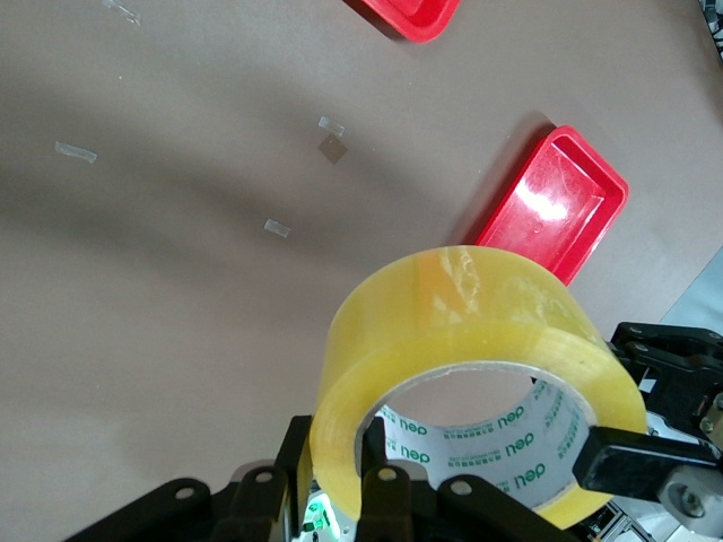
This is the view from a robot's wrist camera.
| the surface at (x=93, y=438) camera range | 549 mm |
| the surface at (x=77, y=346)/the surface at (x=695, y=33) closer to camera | the surface at (x=77, y=346) |
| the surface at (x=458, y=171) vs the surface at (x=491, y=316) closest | the surface at (x=491, y=316) |
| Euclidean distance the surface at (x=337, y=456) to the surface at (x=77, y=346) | 461 mm |
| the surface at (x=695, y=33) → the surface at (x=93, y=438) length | 1053 mm |
